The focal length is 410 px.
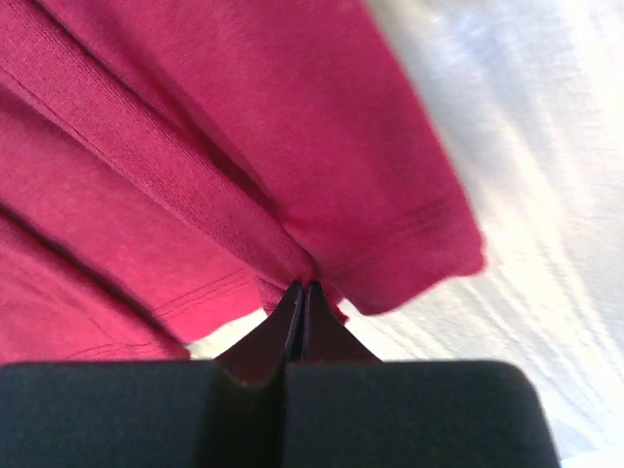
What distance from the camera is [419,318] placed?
18.0 centimetres

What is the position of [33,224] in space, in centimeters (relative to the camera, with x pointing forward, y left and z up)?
(15.2, 10.3, 0.3)

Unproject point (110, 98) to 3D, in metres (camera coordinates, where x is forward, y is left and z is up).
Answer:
(0.117, 0.058, 0.039)

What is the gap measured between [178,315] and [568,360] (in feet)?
0.620

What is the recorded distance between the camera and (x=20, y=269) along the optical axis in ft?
0.532

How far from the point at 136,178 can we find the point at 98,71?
3.2 cm

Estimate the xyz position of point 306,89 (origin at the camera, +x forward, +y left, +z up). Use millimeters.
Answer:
(112, 2, 40)

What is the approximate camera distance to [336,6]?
0.098m

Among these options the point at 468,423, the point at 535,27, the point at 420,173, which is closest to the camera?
the point at 468,423

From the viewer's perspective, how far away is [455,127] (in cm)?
11.9

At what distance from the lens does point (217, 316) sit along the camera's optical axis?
6.91 inches

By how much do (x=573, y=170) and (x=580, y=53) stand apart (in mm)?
38

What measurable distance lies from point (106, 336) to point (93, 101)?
0.371 ft

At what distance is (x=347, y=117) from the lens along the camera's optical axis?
4.54 inches

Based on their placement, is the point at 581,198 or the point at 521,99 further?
the point at 581,198

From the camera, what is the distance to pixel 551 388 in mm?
216

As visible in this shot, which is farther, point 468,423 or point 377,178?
point 377,178

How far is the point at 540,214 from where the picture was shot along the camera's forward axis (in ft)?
0.454

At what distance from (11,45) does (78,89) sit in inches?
0.70

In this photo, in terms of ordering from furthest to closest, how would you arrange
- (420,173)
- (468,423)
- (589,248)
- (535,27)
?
(589,248), (420,173), (535,27), (468,423)

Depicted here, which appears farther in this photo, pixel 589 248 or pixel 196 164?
pixel 589 248

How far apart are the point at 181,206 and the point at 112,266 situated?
2.08 inches

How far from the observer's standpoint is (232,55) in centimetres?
10.7
